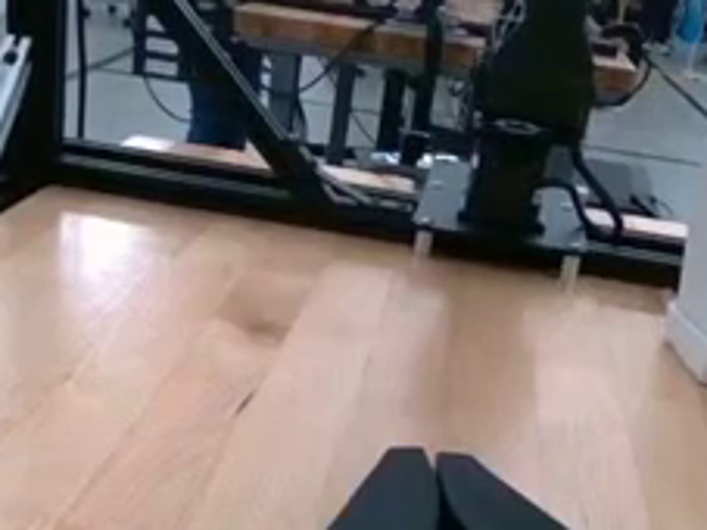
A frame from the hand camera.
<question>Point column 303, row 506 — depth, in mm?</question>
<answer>I'd estimate 415mm.</answer>
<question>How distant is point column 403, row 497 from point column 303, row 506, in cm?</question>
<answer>~33.6cm</answer>
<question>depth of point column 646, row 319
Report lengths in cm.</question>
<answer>Estimated at 67.5cm.</answer>
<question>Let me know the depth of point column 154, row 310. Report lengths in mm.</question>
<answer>584mm, roughly.</answer>
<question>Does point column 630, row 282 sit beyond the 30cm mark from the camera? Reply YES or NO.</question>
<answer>YES</answer>
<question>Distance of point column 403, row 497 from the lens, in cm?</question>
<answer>Its depth is about 9.0cm.</answer>
